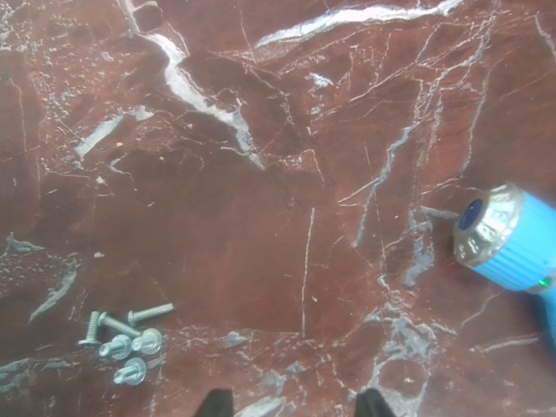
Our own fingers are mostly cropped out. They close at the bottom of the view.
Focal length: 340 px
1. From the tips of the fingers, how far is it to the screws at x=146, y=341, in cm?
11 centimeters
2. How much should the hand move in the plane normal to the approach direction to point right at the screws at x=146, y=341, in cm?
7 centimeters left; 4 centimeters down
